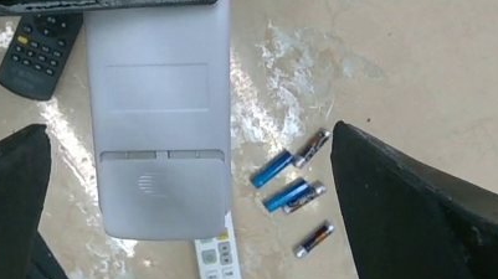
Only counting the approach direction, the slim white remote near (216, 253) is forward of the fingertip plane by 7 centimetres.
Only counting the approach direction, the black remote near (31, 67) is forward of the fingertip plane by 17 centimetres.
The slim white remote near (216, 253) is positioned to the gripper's right.
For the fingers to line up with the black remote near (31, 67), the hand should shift 13 centimetres left.
